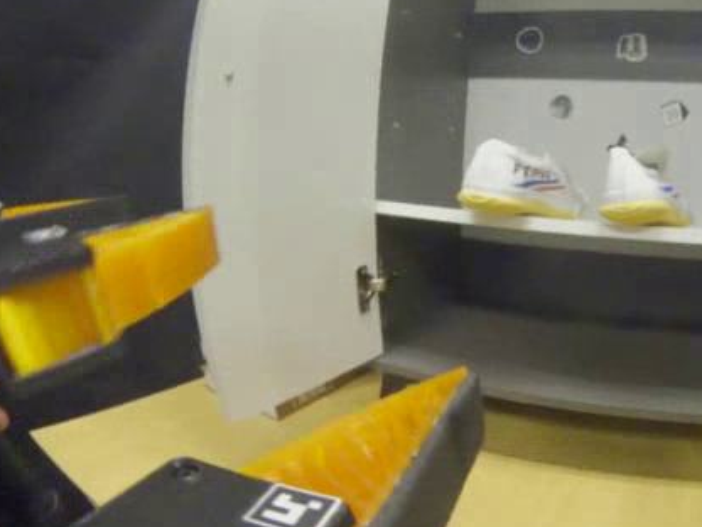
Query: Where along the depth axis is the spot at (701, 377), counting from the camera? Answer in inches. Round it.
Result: Around 19 in
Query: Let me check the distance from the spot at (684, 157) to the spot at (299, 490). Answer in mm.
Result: Around 753 mm
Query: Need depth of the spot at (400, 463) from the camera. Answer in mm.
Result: Around 117 mm
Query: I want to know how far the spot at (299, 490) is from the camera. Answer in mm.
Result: Around 98 mm
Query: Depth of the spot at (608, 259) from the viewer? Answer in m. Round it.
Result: Around 0.71 m
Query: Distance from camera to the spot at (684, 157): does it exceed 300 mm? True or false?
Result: True
